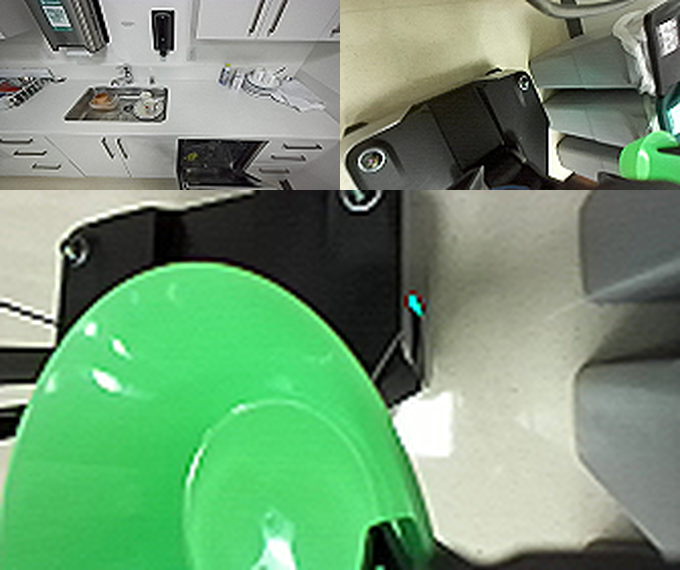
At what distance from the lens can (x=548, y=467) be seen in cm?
68.6

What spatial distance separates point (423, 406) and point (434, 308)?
0.199m

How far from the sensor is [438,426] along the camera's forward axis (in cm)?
74.7

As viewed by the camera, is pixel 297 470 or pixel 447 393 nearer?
pixel 297 470

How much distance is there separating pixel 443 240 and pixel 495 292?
14.6 cm

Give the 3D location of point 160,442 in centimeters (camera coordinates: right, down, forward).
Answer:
(-9.6, 3.4, 19.5)

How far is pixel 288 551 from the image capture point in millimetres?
182

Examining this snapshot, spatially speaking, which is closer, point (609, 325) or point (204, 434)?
point (204, 434)

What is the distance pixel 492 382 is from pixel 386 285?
360 mm

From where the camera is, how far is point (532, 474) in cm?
69.6

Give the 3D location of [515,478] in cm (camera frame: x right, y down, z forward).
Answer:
(34.1, 19.2, 70.6)

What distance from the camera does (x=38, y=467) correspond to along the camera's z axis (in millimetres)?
179

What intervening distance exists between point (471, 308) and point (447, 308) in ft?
0.149

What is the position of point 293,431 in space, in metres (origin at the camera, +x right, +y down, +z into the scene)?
(-0.023, 0.026, 0.185)

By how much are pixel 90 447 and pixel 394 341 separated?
1.135ft

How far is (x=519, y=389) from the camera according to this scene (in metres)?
0.695

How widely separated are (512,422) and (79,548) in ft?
2.285

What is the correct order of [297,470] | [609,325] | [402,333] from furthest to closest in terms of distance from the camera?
1. [609,325]
2. [402,333]
3. [297,470]

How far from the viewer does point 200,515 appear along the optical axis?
0.196 meters

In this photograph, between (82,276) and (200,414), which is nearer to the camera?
(200,414)

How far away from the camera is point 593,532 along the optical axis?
666 mm

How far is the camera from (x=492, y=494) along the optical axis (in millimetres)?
722

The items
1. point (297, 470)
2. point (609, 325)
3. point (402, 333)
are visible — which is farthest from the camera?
point (609, 325)
